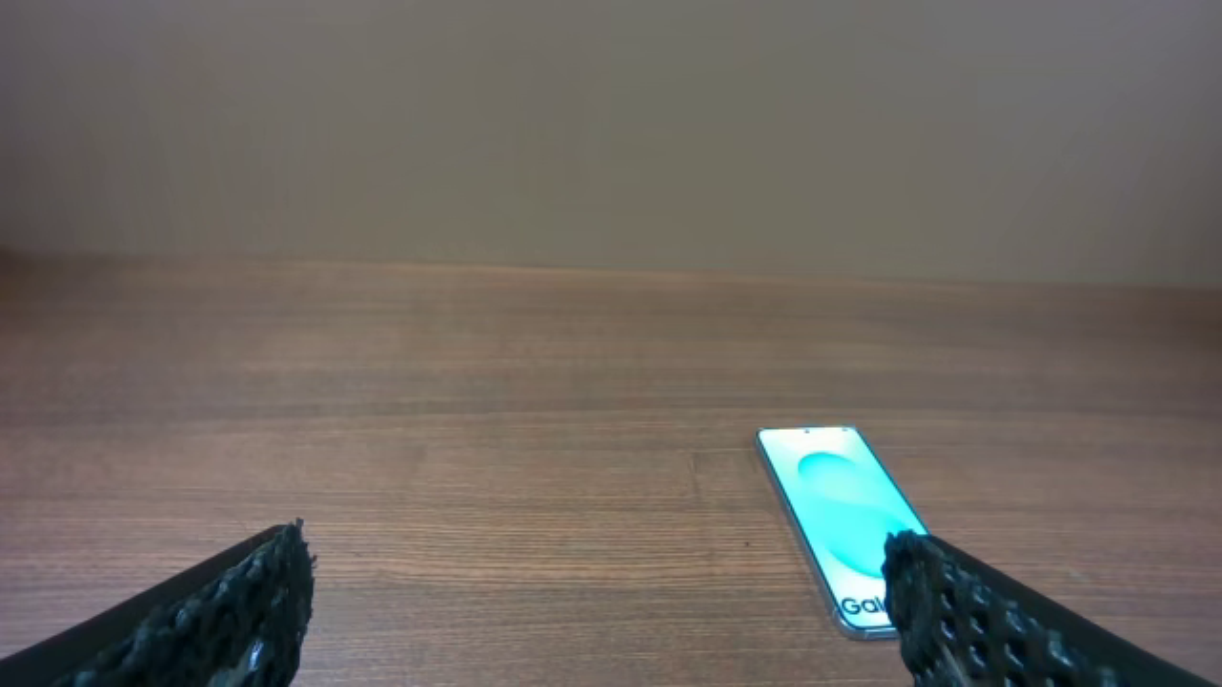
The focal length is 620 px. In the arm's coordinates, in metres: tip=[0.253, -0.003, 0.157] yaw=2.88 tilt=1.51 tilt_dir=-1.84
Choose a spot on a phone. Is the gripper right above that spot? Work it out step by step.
Phone: at (850, 508)
Going straight down, the gripper lands: below the image
Error right in the image ≈ 0.139 m
Error up in the image ≈ 0.183 m
Image right, in the arm's axes = (cos(yaw), sin(yaw)) = (cos(2.88), sin(2.88)) = (-0.966, 0.259)
Image up, in the arm's axes = (-sin(yaw), cos(yaw)) = (-0.259, -0.966)
Move = error right · image right + error up · image up = 0.139 · (-0.966, 0.259) + 0.183 · (-0.259, -0.966) = (-0.182, -0.141) m
Goal = tip + move = (0.253, -0.003) + (-0.182, -0.141) = (0.071, -0.144) m
Length of the move = √((-0.182)² + (-0.141)²) = 0.230 m
Lined up (within 0.02 m)? 0.230 ≥ 0.02, so no
